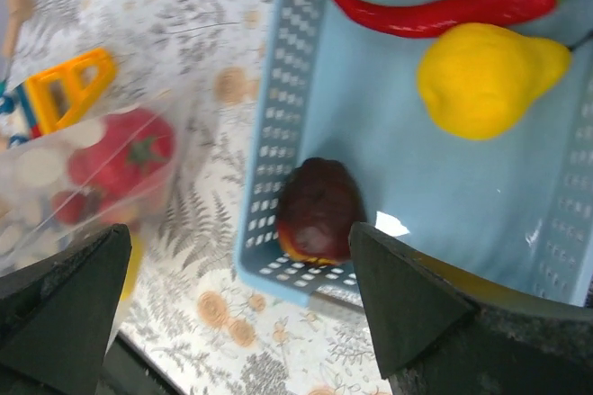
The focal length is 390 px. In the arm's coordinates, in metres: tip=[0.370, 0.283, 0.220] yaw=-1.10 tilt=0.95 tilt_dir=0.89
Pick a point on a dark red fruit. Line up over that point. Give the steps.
Dark red fruit: pixel (318, 210)
Going straight down, the gripper lands at: (348, 201)
Error right in the image ≈ -0.019 m
Error up in the image ≈ -0.007 m
Image right, in the arm's axes = (cos(yaw), sin(yaw)) = (cos(-1.10), sin(-1.10)) = (0.454, -0.891)
Image up, in the arm's axes = (-sin(yaw), cos(yaw)) = (0.891, 0.454)
Move = error right * image right + error up * image up = -0.019 * (0.454, -0.891) + (-0.007) * (0.891, 0.454) = (-0.015, 0.014) m
Target = tip + move = (0.370, 0.283) + (-0.015, 0.014) = (0.355, 0.297) m
Distance to move = sqrt((-0.015)^2 + 0.014^2) = 0.021 m
Lined up before the move (within 0.02 m)? 0.021 >= 0.02, so no
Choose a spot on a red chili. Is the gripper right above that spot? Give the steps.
Red chili: pixel (450, 13)
Going straight down, the gripper lands at: (348, 201)
Error right in the image ≈ 0.064 m
Error up in the image ≈ 0.135 m
Image right, in the arm's axes = (cos(yaw), sin(yaw)) = (cos(-1.10), sin(-1.10)) = (0.454, -0.891)
Image up, in the arm's axes = (-sin(yaw), cos(yaw)) = (0.891, 0.454)
Move = error right * image right + error up * image up = 0.064 * (0.454, -0.891) + 0.135 * (0.891, 0.454) = (0.149, 0.004) m
Target = tip + move = (0.370, 0.283) + (0.149, 0.004) = (0.519, 0.287) m
Distance to move = sqrt(0.149^2 + 0.004^2) = 0.149 m
Lined up (within 0.02 m)? 0.149 >= 0.02, so no
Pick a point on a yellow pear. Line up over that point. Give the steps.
Yellow pear: pixel (486, 76)
Going straight down, the gripper lands at: (348, 201)
Error right in the image ≈ 0.085 m
Error up in the image ≈ 0.080 m
Image right, in the arm's axes = (cos(yaw), sin(yaw)) = (cos(-1.10), sin(-1.10)) = (0.454, -0.891)
Image up, in the arm's axes = (-sin(yaw), cos(yaw)) = (0.891, 0.454)
Move = error right * image right + error up * image up = 0.085 * (0.454, -0.891) + 0.080 * (0.891, 0.454) = (0.110, -0.039) m
Target = tip + move = (0.370, 0.283) + (0.110, -0.039) = (0.480, 0.244) m
Distance to move = sqrt(0.110^2 + (-0.039)^2) = 0.117 m
Lined up before the move (within 0.02 m)? 0.117 >= 0.02, so no
